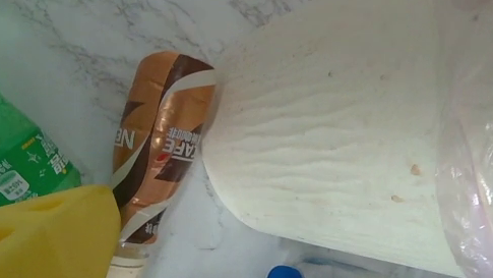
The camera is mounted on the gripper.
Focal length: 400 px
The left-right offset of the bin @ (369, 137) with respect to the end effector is 32 mm to the right.
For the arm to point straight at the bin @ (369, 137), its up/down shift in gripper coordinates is 62 mm down.
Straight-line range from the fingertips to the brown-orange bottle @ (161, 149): 206 mm.
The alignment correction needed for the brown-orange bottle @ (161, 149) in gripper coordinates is 104 mm to the left and 101 mm down.
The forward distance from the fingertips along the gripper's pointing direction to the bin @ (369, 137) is 111 mm.
